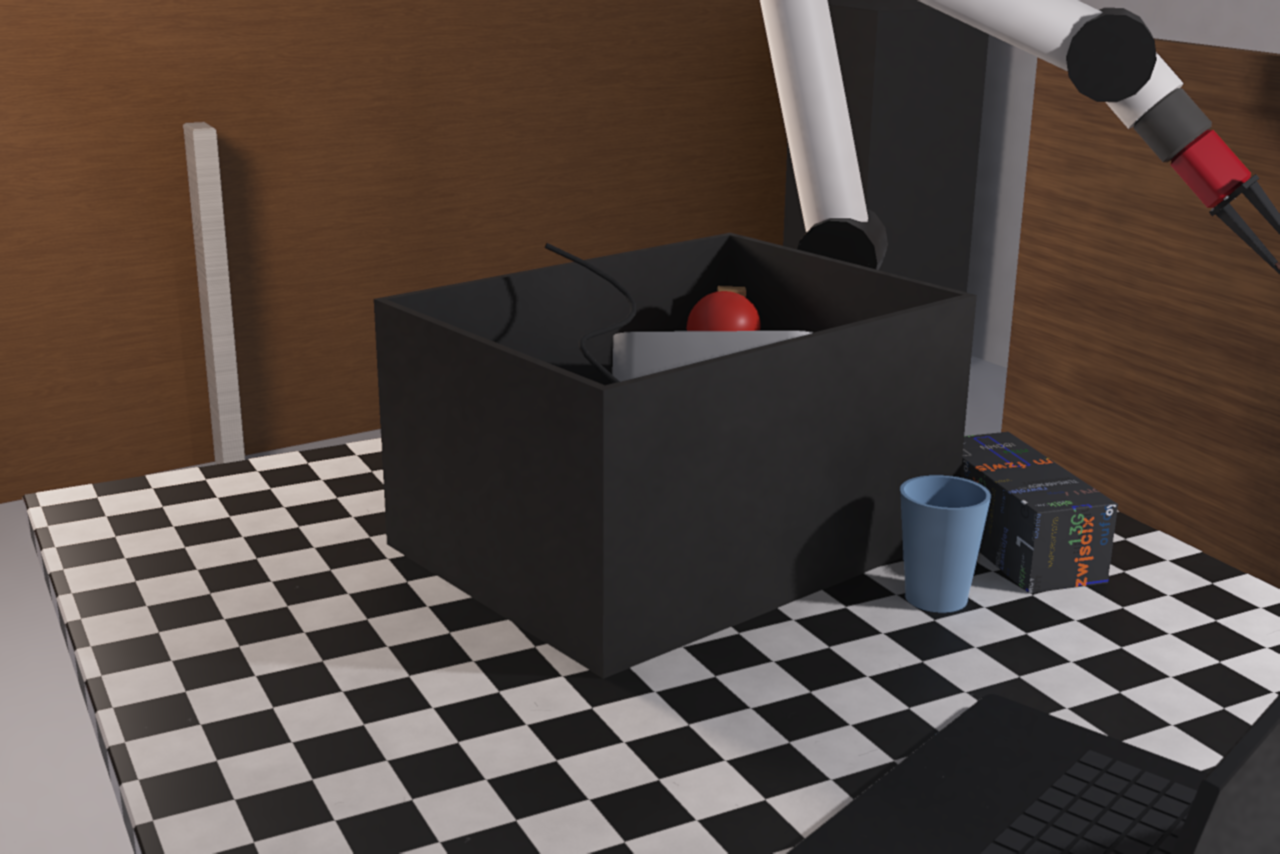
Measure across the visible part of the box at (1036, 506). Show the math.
True size ~ 10.2 cm
Opposite edges: (997, 566), (1063, 468)
Size in pixels = sqrt((1063 - 997)**2 + (566 - 468)**2) = 118 px
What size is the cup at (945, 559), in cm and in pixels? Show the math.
True size ~ 10.9 cm
Opposite edges: (945, 476), (945, 611)
Size in pixels = 611 - 476 = 135 px
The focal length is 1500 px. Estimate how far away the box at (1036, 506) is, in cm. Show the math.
Distance from the camera = focal length * true size / size in pixels = 1500 * 10.2 / 118 = 129.7 cm
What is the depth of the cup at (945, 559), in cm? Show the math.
Distance from the camera = focal length * true size / size in pixels = 1500 * 10.9 / 135 = 121.1 cm
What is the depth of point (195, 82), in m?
3.46
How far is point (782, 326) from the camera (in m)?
1.43
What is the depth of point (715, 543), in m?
1.12
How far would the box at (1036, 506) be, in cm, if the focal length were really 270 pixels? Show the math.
Distance from the camera = focal length * true size / size in pixels = 270 * 10.2 / 118 = 23.3 cm
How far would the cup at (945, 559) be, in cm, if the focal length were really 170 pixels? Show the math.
Distance from the camera = focal length * true size / size in pixels = 170 * 10.9 / 135 = 13.7 cm
